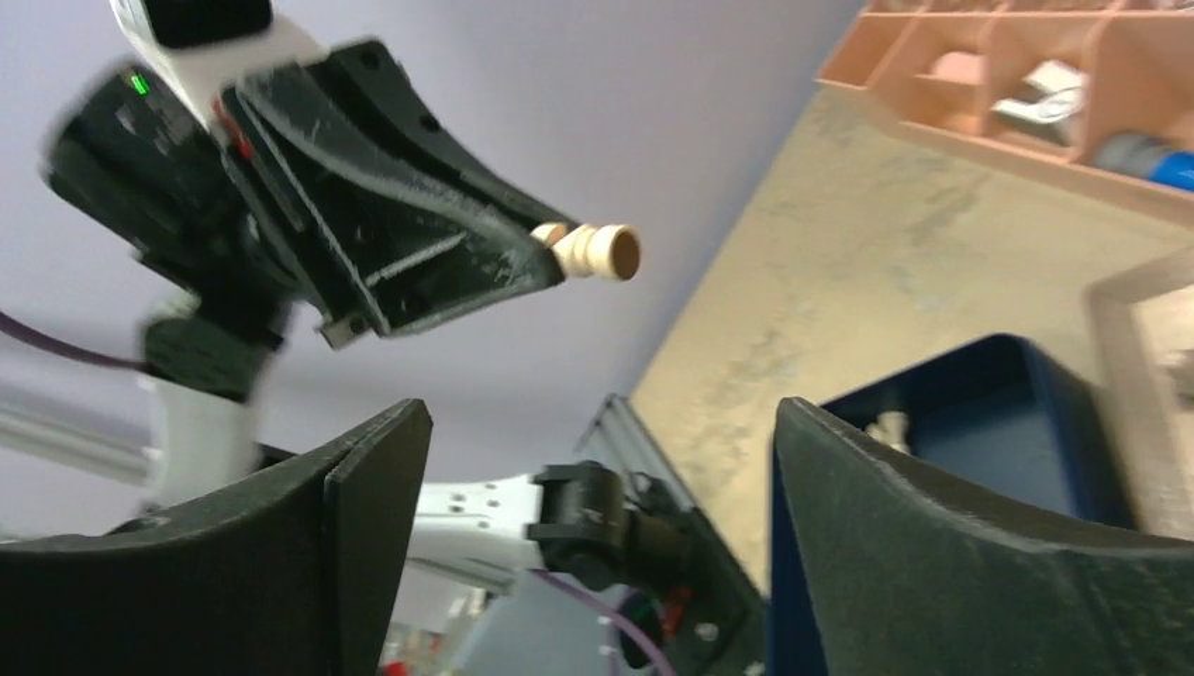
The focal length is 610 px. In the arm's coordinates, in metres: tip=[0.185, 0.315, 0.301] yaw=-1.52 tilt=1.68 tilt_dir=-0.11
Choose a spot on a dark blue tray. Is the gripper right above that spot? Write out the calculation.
Dark blue tray: at (1001, 411)
Where the gripper would land: below the picture
Error right in the picture ≈ 0.008 m
Error up in the picture ≈ 0.148 m
Picture right, in the arm's axes = (cos(yaw), sin(yaw)) = (cos(-1.52), sin(-1.52)) = (0.051, -0.999)
Picture up, in the arm's axes = (-sin(yaw), cos(yaw)) = (0.999, 0.051)
Move = error right * picture right + error up * picture up = 0.008 * (0.051, -0.999) + 0.148 * (0.999, 0.051) = (0.148, 0.000) m
Target = tip + move = (0.185, 0.315) + (0.148, 0.000) = (0.333, 0.315) m
Length of the move = sqrt(0.148^2 + 0.000^2) = 0.148 m
Lined up (within 0.02 m)? 0.148 >= 0.02, so no
